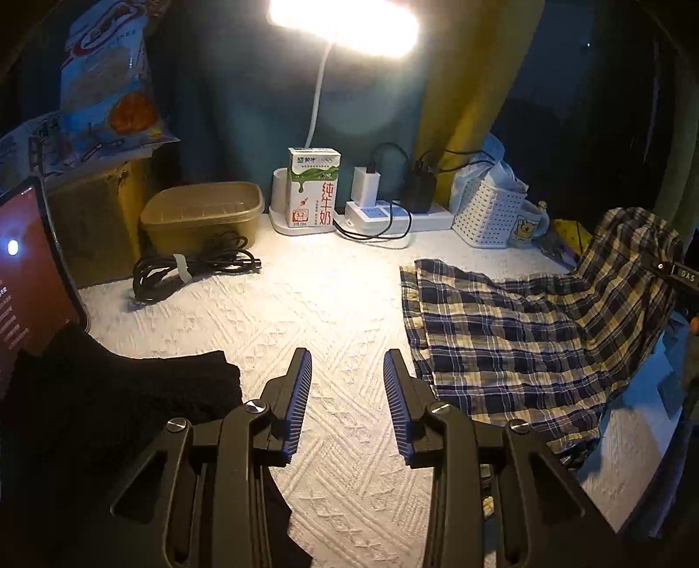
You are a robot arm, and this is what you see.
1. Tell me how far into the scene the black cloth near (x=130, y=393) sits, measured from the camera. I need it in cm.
Roughly 14.0 cm.
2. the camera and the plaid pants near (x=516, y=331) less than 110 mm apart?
No
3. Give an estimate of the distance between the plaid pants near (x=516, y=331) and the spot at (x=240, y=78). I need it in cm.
About 45.3 cm apart.
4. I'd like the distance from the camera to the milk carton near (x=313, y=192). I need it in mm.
Approximately 336 mm.
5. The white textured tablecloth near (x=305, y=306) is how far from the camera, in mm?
Depth: 268 mm.
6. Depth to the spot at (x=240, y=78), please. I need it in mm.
Its depth is about 242 mm.
